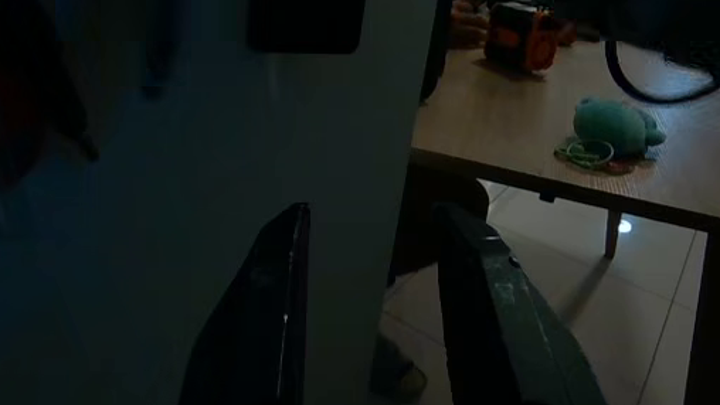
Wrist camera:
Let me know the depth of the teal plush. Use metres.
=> 0.575 meters
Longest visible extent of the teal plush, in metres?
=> 0.083 meters
